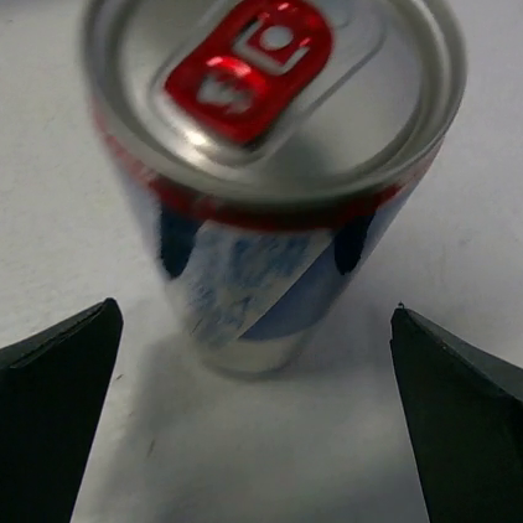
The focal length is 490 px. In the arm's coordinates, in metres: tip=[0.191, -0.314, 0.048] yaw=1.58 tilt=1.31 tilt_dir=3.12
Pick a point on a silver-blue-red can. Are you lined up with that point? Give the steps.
Silver-blue-red can: pixel (276, 97)
Going straight down, the gripper lands at: (254, 316)
Offset right in the picture ≈ -0.004 m
Offset up in the picture ≈ 0.002 m
Picture right, in the arm's axes = (cos(yaw), sin(yaw)) = (cos(1.58), sin(1.58)) = (-0.009, 1.000)
Picture up, in the arm's axes = (-sin(yaw), cos(yaw)) = (-1.000, -0.009)
Move = offset right × picture right + offset up × picture up = -0.004 × (-0.009, 1.000) + 0.002 × (-1.000, -0.009) = (-0.002, -0.004) m
New position = tip + move = (0.191, -0.314) + (-0.002, -0.004) = (0.189, -0.318) m
Distance to move = √((-0.002)² + (-0.004)²) = 0.004 m
Lined up (within 0.02 m)? 0.004 < 0.02, so yes
